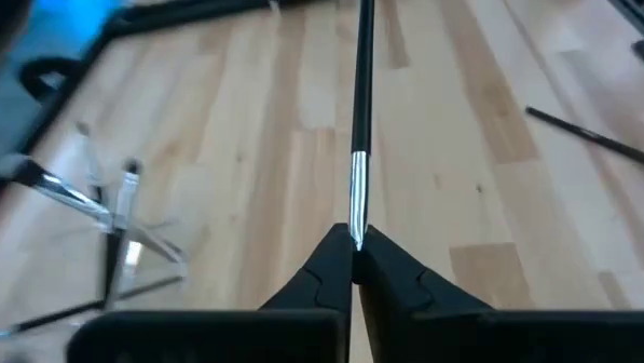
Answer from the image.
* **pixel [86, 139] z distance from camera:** 461 millimeters
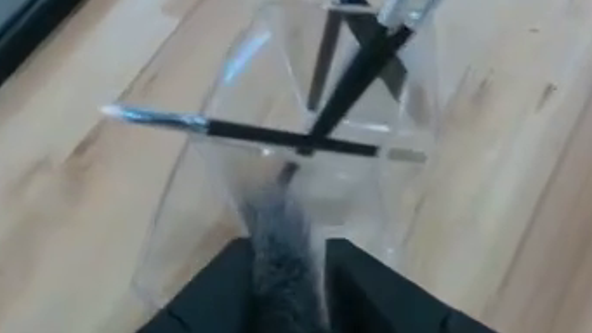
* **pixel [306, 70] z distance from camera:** 313 millimeters
